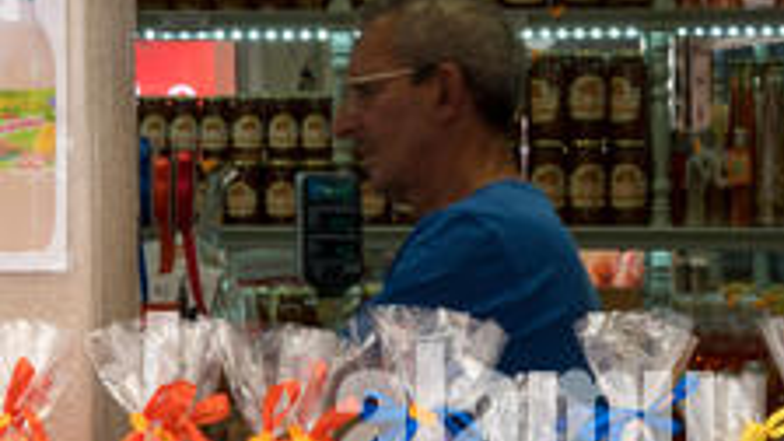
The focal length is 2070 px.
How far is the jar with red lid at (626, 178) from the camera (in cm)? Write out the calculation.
Edges: (629, 142), (629, 225)
Real size ≈ 21.3 cm
Size in pixels = 225 − 142 = 83 px
Distance = focal length × real size ÷ size in pixels = 2070 × 21.3 ÷ 83 = 531.2 cm
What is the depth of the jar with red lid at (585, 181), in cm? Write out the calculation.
Edges: (588, 140), (588, 225)
Real size ≈ 21.8 cm
Size in pixels = 225 − 140 = 85 px
Distance = focal length × real size ÷ size in pixels = 2070 × 21.8 ÷ 85 = 530.9 cm
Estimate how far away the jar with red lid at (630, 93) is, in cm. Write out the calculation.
Edges: (627, 56), (627, 140)
Real size ≈ 21.3 cm
Size in pixels = 140 − 56 = 84 px
Distance = focal length × real size ÷ size in pixels = 2070 × 21.3 ÷ 84 = 524.9 cm
